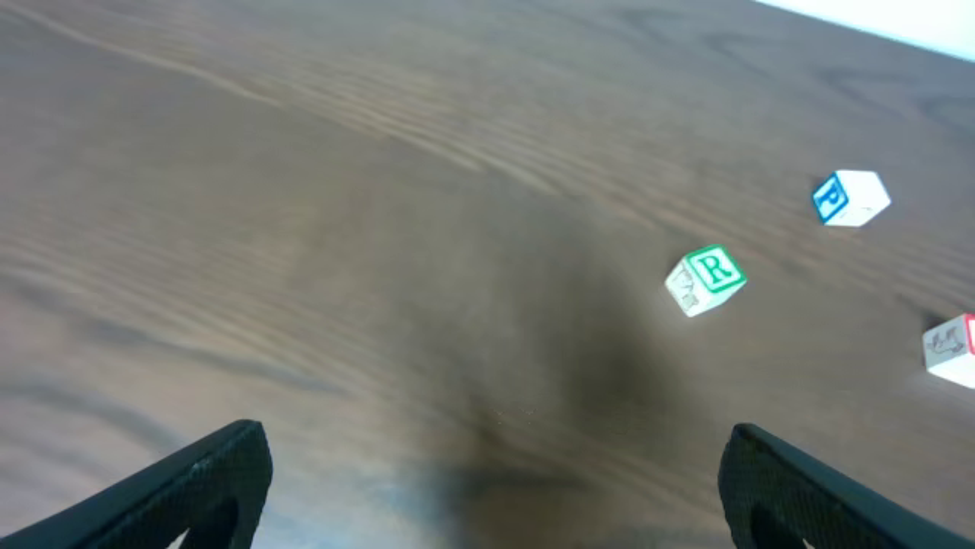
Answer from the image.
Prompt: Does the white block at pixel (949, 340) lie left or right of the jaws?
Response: Should be right.

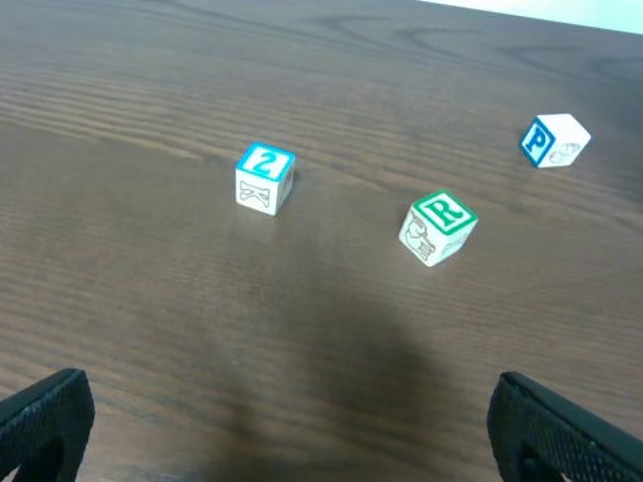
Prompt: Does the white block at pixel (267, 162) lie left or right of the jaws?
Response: Should be left.

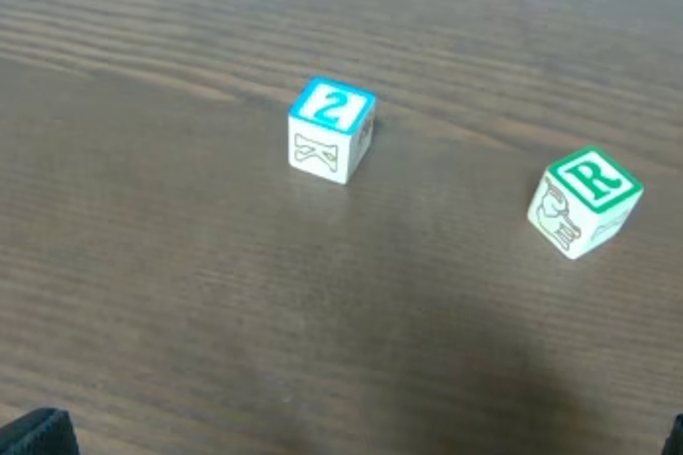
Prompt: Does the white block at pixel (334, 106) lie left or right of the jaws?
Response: Should be left.

